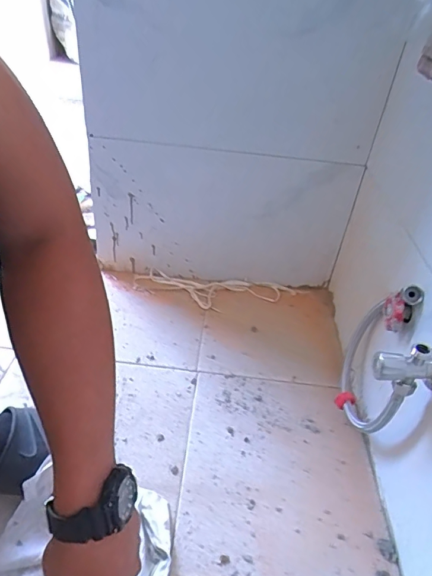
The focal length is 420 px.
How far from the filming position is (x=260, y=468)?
23.29 inches

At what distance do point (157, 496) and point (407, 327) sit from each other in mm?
394

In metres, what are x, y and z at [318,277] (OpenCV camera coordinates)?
(0.223, -0.024, 0.924)

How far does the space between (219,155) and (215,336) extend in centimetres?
33.4

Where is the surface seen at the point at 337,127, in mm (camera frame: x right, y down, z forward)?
(172, -227, 601)

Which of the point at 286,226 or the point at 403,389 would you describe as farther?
the point at 286,226

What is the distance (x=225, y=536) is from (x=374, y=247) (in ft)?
1.791

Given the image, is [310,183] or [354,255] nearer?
[310,183]

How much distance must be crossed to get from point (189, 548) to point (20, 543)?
7.63 inches

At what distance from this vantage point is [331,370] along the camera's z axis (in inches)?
29.12

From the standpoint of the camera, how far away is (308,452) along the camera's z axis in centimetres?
61.6

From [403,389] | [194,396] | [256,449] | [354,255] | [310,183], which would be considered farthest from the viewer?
[354,255]

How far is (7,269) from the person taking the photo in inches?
13.47

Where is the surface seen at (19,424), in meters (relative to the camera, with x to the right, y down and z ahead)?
(-0.251, 0.175, 0.542)

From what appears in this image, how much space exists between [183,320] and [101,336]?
45.8 centimetres

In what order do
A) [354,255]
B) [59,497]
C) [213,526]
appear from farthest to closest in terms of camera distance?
1. [354,255]
2. [213,526]
3. [59,497]

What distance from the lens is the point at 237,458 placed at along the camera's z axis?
1.973 feet

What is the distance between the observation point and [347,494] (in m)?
0.573

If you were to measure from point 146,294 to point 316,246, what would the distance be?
36.0 centimetres

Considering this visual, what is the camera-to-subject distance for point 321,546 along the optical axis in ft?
1.710

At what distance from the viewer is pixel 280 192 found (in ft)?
2.630

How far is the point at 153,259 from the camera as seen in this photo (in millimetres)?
909

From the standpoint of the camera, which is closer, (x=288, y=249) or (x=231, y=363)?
(x=231, y=363)
